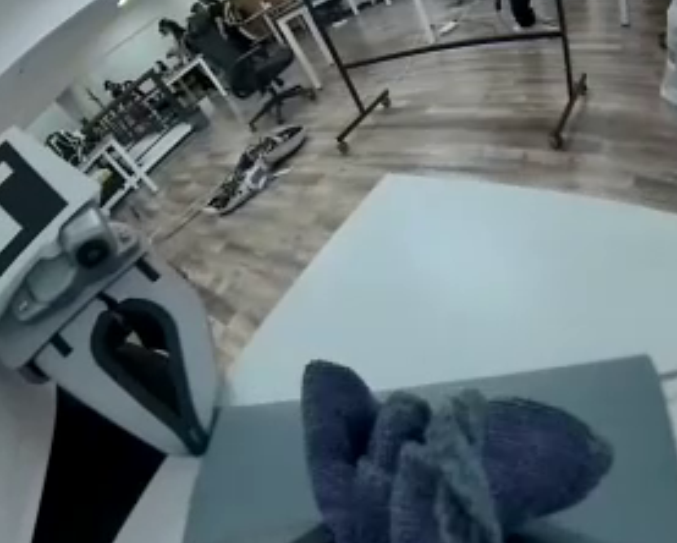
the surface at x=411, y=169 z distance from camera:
1.7 metres
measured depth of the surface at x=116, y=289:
0.2 metres
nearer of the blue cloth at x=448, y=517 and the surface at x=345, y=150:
the blue cloth at x=448, y=517
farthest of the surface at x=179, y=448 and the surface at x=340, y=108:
the surface at x=340, y=108
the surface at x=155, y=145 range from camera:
4.3 metres
